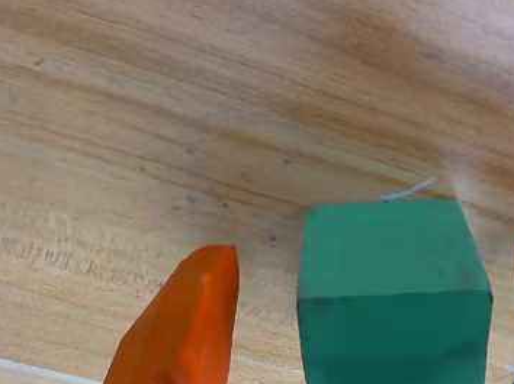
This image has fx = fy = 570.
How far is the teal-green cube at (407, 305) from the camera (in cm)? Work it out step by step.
Actual size ≈ 3.8 cm
Edges: (297, 310), (490, 302)
Size in the image = sqrt((490 - 297)^2 + (310 - 302)^2) = 193 px
Depth = focal length * actual size / size in the image = 570 * 3.8 / 193 = 11.2 cm
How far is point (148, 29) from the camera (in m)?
0.127
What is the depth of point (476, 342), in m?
0.116
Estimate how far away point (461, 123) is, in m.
0.139
